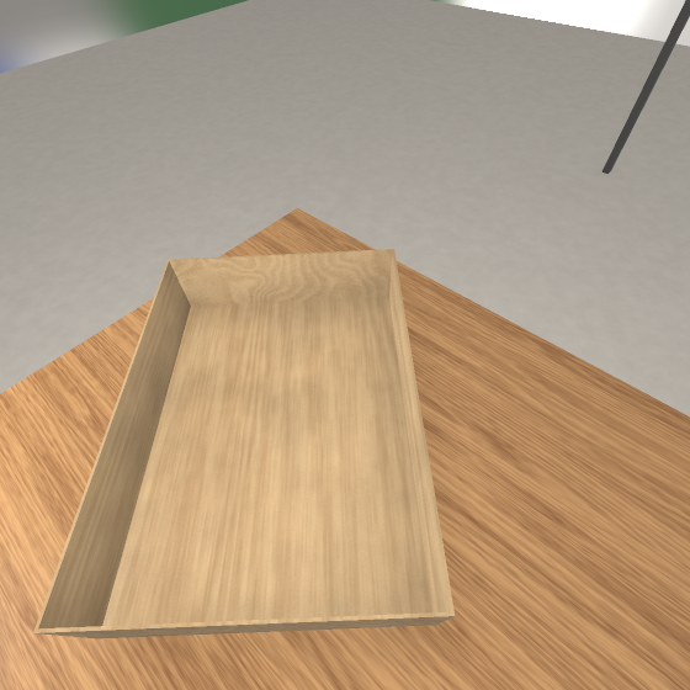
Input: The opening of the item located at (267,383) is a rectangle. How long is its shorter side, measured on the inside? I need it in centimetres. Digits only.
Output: 18.4
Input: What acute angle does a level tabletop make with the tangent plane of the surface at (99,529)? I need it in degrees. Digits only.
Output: 90
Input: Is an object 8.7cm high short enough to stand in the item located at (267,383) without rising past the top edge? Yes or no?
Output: no
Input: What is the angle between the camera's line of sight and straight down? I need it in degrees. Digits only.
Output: 38
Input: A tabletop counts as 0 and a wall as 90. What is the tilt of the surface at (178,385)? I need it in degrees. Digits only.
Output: 0
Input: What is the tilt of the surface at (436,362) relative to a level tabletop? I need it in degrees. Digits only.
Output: 0
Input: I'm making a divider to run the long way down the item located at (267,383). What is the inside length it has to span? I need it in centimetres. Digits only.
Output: 24.9
